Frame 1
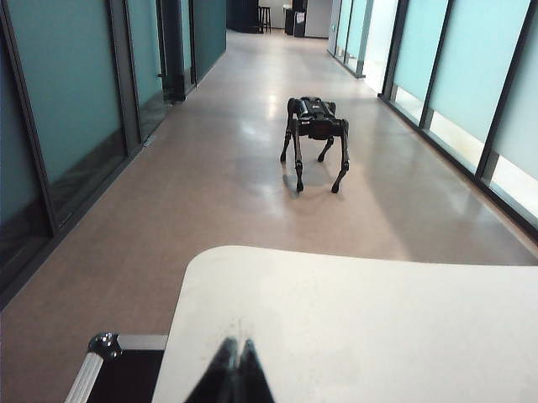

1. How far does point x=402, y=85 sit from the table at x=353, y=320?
~3.79 meters
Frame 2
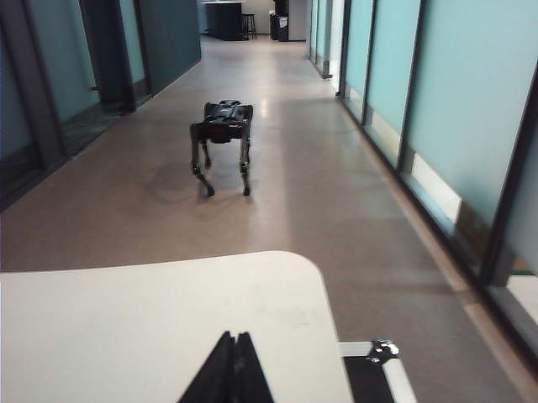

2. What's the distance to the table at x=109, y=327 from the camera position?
~0.32 meters
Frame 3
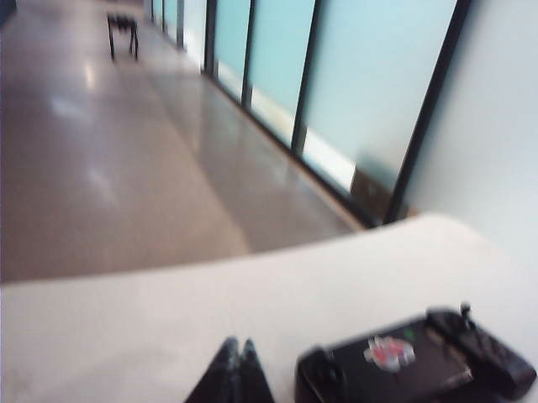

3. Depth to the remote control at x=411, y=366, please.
~0.35 meters
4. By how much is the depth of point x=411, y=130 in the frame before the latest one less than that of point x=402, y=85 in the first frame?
1.62 meters
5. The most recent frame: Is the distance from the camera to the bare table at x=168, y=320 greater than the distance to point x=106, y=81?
No
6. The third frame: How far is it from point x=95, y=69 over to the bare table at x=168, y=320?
~3.97 meters
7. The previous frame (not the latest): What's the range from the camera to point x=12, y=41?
~2.12 meters
